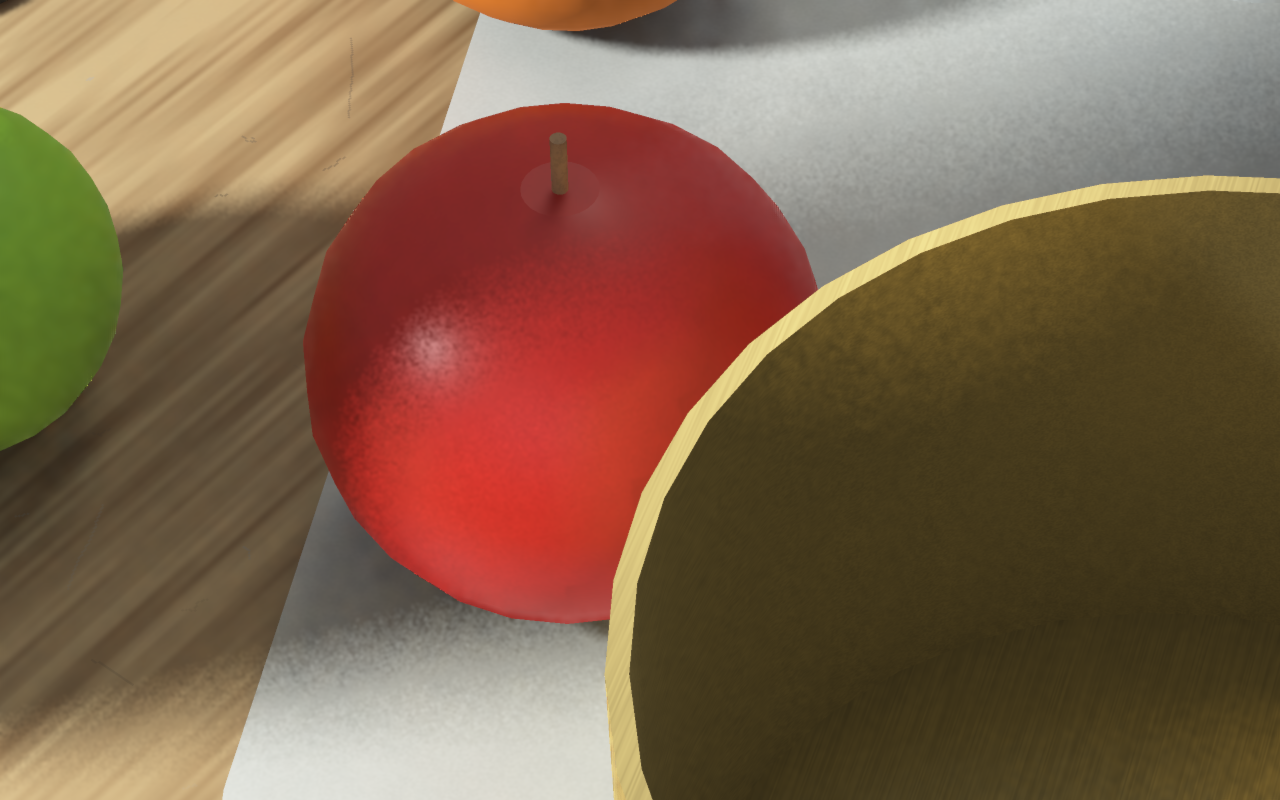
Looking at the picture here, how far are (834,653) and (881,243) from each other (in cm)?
10.8

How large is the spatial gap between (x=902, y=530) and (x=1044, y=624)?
0.043 m

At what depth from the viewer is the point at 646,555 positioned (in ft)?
1.360

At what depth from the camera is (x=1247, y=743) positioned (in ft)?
1.658

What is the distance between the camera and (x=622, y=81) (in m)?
0.614

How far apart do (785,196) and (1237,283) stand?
0.138 metres

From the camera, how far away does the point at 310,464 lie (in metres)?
0.552

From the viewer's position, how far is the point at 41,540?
0.541 m

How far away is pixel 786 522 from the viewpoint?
466 mm

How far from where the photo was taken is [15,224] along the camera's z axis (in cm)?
51.9

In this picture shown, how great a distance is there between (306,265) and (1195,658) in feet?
0.568

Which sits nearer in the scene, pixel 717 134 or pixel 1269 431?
pixel 1269 431

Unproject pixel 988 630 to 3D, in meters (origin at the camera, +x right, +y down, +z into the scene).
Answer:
(0.055, 0.036, 0.519)

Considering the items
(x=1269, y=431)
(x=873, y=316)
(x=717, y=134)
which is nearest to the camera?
(x=873, y=316)

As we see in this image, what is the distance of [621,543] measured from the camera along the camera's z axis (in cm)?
48.5

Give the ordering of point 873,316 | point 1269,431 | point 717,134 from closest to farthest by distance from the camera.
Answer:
point 873,316 → point 1269,431 → point 717,134

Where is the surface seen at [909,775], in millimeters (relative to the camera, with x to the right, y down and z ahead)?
(41, 57, 502)

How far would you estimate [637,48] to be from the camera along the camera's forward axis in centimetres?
62.0

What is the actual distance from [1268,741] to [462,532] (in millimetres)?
129

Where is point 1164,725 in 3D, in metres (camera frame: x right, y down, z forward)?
(0.081, 0.050, 0.508)

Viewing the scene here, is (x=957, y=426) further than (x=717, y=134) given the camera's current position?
No

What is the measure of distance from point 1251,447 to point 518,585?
0.112 meters
